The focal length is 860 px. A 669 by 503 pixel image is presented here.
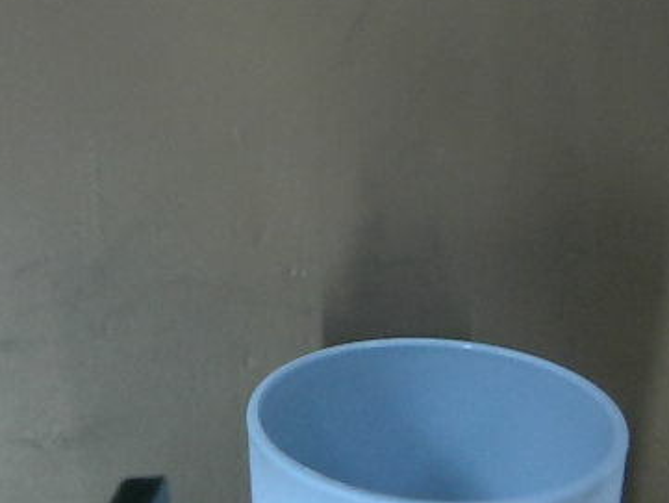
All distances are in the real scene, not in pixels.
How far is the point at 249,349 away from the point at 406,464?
48mm

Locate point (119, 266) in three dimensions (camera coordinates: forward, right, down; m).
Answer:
(0.215, -0.053, 0.003)

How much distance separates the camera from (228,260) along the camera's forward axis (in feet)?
0.711

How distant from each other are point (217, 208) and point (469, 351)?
71mm

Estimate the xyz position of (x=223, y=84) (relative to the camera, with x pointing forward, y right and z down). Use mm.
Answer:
(210, -27, -41)

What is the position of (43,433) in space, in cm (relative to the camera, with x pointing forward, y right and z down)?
(22.1, -7.2, 4.5)

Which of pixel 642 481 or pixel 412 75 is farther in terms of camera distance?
pixel 642 481

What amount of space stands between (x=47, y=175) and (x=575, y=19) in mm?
137

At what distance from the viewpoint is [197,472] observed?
0.225 m

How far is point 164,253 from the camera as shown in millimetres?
215

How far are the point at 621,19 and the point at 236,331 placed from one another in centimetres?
12.5

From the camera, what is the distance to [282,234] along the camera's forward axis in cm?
21.6

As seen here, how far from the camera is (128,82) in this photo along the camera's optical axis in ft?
0.684

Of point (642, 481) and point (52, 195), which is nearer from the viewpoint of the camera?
point (52, 195)

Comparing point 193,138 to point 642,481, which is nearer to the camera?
point 193,138

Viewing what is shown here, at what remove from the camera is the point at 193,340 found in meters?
0.219

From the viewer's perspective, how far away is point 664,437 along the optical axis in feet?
0.757

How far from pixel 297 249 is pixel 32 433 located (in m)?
0.080

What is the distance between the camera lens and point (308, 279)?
21.9 centimetres

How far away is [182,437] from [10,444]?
42 mm

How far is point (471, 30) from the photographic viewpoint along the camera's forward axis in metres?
0.211
